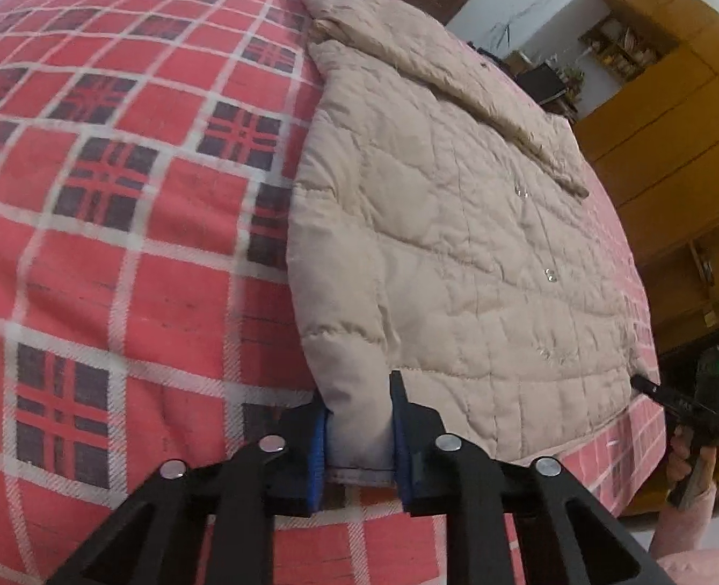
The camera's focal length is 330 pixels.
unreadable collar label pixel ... Can't see any unreadable collar label
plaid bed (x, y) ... (x=89, y=209)
